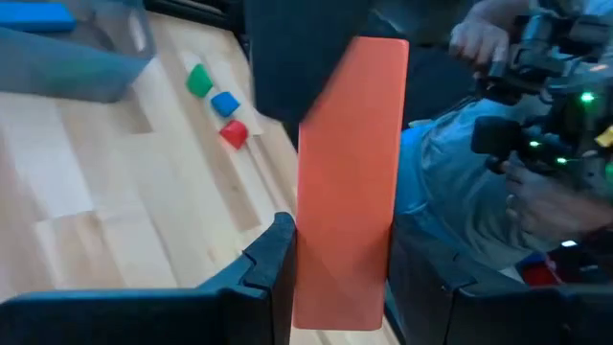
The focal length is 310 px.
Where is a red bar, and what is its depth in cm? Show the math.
Location: (347, 182)
Edge pixels: (298, 179), (396, 187)
Apparent size = √((396 − 298)² + (187 − 179)²) = 98 px
True size ≈ 3.0 cm
Depth = focal length × true size ÷ apparent size = 310 × 3.0 ÷ 98 = 9.5 cm
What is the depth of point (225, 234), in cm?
37.1
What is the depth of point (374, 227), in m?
0.095
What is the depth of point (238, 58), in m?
0.563
